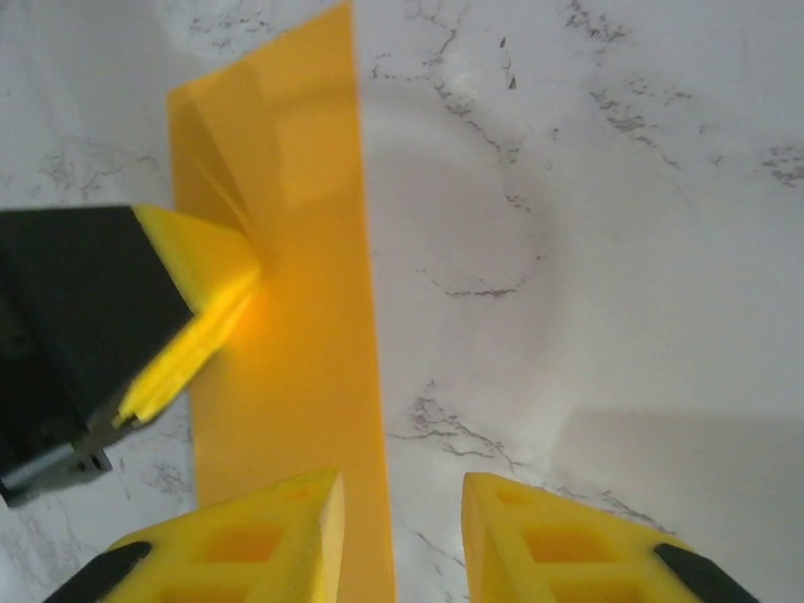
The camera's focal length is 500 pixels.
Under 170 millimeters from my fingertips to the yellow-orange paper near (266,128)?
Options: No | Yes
Yes
